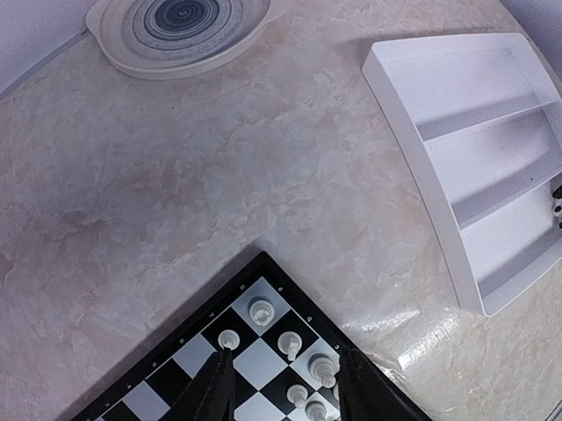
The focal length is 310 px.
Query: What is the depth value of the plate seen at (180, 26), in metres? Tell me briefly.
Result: Roughly 0.266 metres from the viewpoint.
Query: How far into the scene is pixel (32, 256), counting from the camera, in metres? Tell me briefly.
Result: Around 0.226 metres.
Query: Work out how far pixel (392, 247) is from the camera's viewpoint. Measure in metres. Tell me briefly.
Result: Pixel (392, 247) sits about 0.253 metres away.
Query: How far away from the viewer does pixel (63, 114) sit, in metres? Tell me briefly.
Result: Approximately 0.252 metres.
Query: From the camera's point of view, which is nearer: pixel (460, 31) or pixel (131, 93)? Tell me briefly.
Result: Pixel (131, 93).
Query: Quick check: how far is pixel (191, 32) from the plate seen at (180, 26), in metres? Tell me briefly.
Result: ~0.017 metres
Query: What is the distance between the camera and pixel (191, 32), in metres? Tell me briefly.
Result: About 0.265 metres from the camera.
